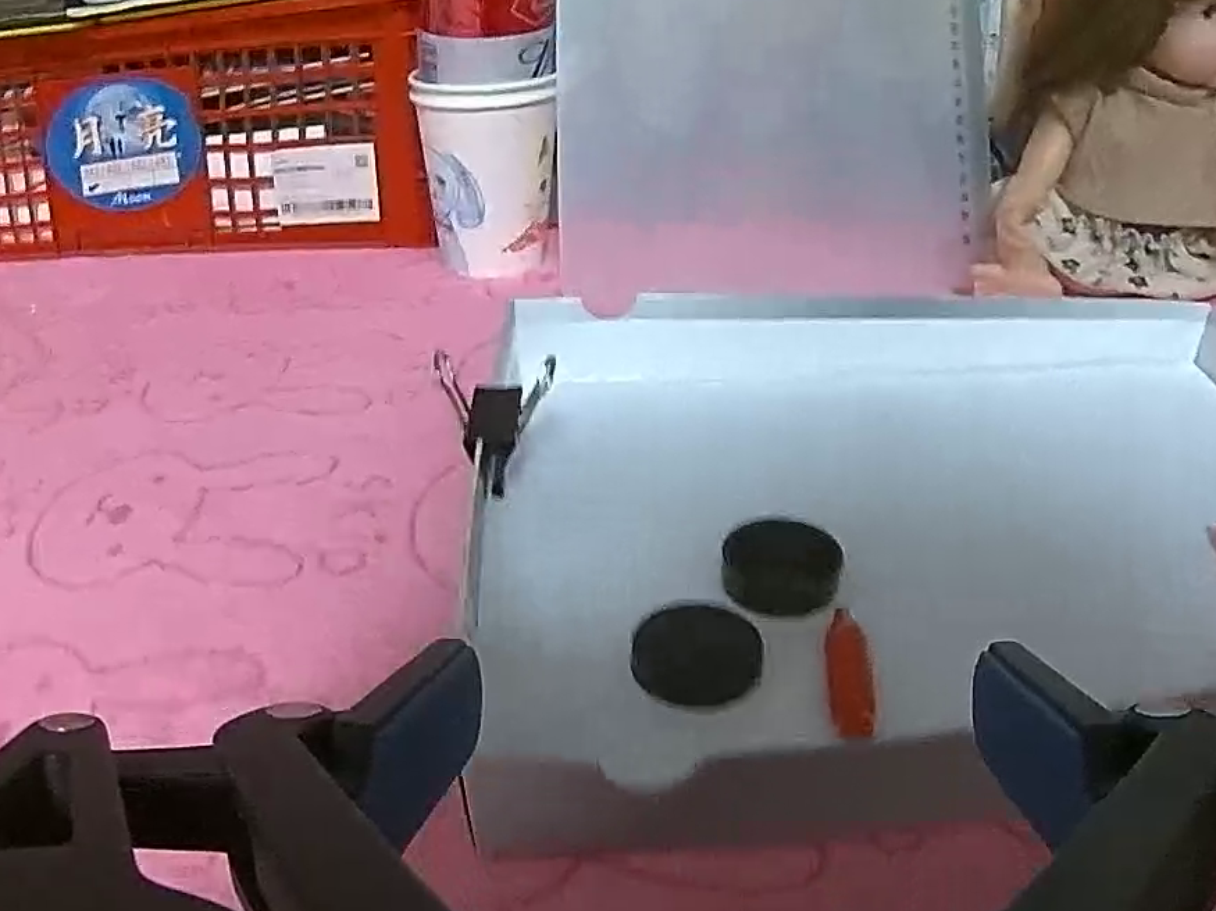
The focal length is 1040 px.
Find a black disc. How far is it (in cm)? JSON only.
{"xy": [696, 657], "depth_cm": 25.5}
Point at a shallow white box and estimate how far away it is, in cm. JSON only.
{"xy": [1029, 475], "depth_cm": 34.8}
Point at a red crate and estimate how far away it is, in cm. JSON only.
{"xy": [280, 74], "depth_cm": 49.5}
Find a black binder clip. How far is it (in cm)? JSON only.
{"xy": [496, 413], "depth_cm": 30.5}
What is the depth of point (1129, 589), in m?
0.294
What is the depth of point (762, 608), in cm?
27.8
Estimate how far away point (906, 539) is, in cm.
31.4
